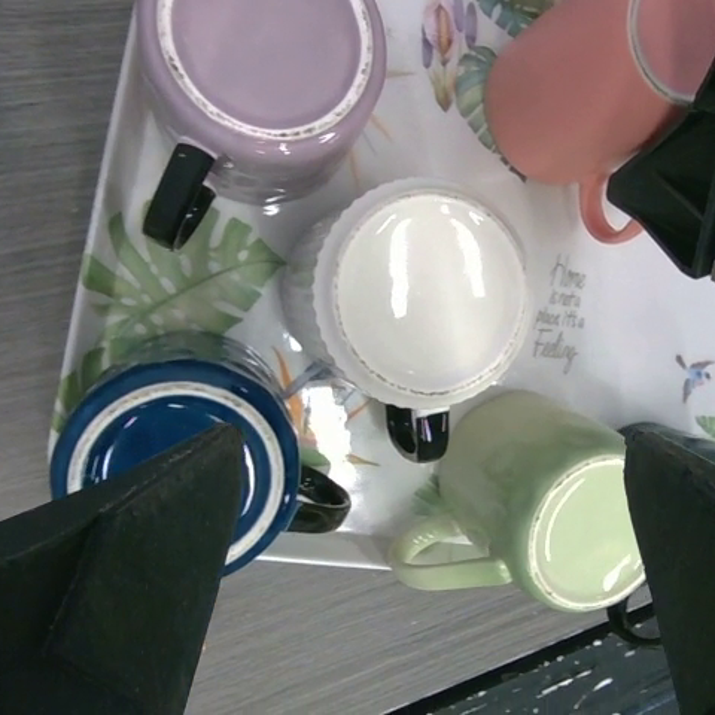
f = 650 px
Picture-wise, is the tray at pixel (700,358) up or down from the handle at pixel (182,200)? down
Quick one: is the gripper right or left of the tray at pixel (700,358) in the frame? left
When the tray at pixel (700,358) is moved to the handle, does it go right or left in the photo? left
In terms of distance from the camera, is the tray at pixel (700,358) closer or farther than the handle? farther
